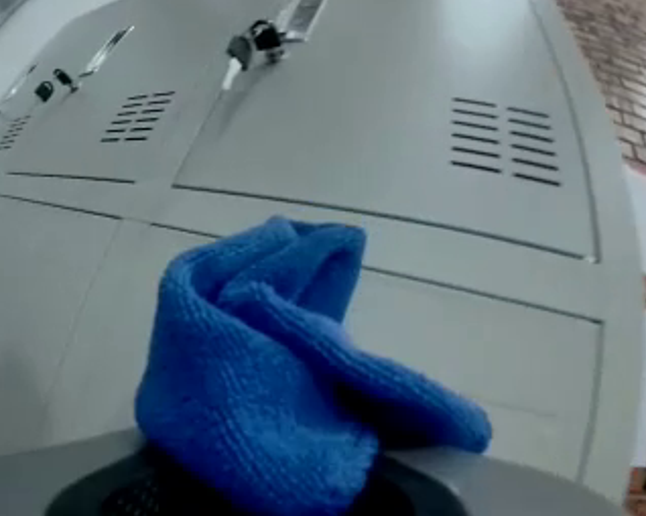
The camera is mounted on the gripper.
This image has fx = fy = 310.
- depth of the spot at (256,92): 21.9 centimetres.
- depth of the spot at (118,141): 22.6 centimetres.
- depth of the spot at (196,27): 28.9 centimetres.
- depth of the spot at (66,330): 16.0 centimetres.
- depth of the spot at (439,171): 17.0 centimetres.
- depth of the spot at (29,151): 25.8 centimetres.
